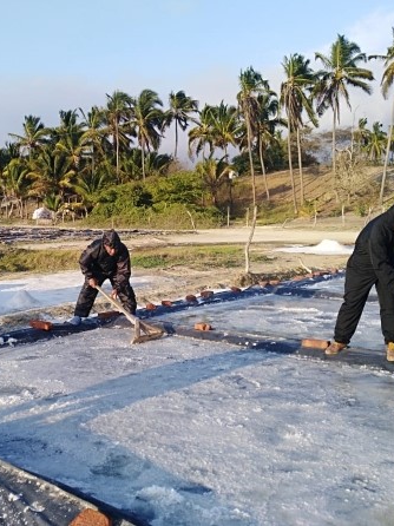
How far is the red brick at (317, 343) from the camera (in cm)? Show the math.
Endpoints: (301, 342), (329, 345)
Real size ≈ 19.9 cm
Apparent size = √((329 − 301)² + (345 − 342)²) = 28 px
Focal length ≈ 570 px
Depth = focal length × real size ÷ apparent size = 570 × 19.9 ÷ 28 = 405.1 cm
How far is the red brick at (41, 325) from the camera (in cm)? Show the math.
Endpoints: (29, 323), (52, 327)
Real size ≈ 20.3 cm
Apparent size = √((52 − 29)² + (327 − 323)²) = 23 px
Depth = focal length × real size ÷ apparent size = 570 × 20.3 ÷ 23 = 503.1 cm
